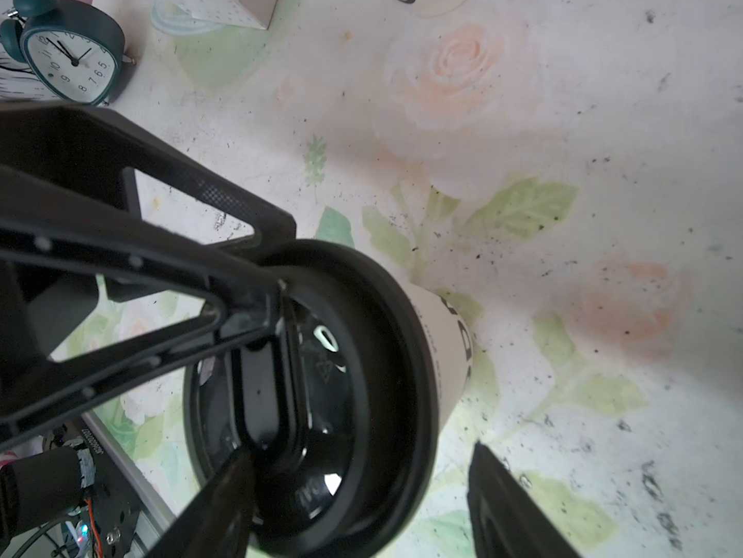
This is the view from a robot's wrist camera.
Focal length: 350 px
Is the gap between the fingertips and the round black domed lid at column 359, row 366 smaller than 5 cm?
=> yes
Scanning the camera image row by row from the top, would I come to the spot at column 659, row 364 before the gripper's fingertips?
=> yes
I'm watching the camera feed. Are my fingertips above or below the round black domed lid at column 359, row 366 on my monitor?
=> below
